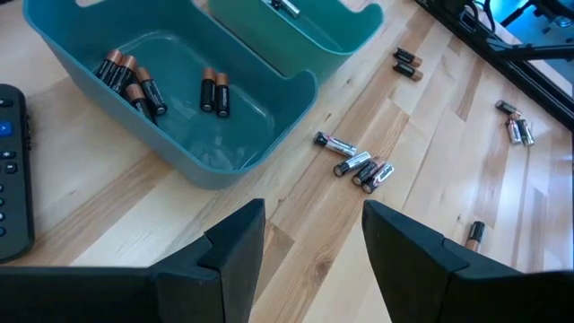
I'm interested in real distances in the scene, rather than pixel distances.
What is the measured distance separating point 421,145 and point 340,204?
171 mm

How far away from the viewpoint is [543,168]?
0.496 metres

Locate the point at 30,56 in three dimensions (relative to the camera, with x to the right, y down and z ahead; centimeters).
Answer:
(-23.3, -9.7, 25.9)

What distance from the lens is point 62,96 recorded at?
255 mm

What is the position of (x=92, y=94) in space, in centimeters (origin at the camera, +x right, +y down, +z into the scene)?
(-15.9, -5.6, 23.2)

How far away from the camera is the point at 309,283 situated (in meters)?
0.269

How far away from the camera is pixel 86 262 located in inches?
8.41

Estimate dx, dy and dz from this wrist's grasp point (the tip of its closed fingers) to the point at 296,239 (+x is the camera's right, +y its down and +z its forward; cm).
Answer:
(-0.4, 5.3, 17.2)

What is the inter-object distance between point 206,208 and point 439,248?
224mm

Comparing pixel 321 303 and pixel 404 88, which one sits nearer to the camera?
pixel 321 303

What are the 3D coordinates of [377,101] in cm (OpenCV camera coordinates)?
(12.3, -8.8, 40.9)

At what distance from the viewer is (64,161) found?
0.772 ft

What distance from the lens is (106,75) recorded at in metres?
0.265

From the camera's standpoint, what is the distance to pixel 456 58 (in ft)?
1.781

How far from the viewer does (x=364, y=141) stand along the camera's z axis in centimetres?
36.8

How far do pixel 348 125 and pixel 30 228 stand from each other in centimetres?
32.0

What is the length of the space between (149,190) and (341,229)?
0.189 metres

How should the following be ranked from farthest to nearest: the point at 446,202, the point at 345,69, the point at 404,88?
the point at 404,88, the point at 345,69, the point at 446,202

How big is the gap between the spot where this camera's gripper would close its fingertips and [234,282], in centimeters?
4.9

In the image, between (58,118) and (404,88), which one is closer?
(58,118)

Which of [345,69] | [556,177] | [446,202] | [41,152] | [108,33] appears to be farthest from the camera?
[556,177]

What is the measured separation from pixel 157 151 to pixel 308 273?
6.92 inches

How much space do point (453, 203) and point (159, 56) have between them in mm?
398

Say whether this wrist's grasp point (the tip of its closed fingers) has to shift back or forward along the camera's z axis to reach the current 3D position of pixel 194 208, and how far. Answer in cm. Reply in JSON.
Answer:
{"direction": "forward", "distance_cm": 14.9}

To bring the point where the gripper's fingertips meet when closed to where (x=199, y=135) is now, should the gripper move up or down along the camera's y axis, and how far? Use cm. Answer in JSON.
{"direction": "up", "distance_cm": 4.8}

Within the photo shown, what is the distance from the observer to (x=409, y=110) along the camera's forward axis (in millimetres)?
426

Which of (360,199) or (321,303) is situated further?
(360,199)
